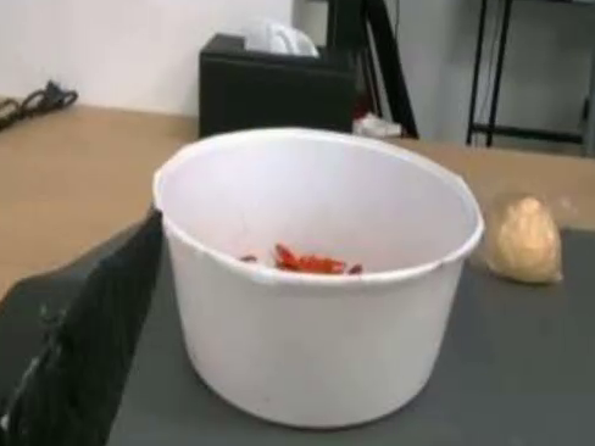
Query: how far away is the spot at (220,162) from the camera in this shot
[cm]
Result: Approx. 48.7 centimetres
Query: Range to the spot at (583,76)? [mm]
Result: Approx. 2916 millimetres
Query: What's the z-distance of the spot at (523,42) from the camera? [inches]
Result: Approx. 114.3 inches
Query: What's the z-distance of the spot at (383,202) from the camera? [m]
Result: Approx. 0.502 metres
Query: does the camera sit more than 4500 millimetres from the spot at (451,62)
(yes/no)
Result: No
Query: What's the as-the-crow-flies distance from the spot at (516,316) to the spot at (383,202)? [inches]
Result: Approx. 5.3 inches
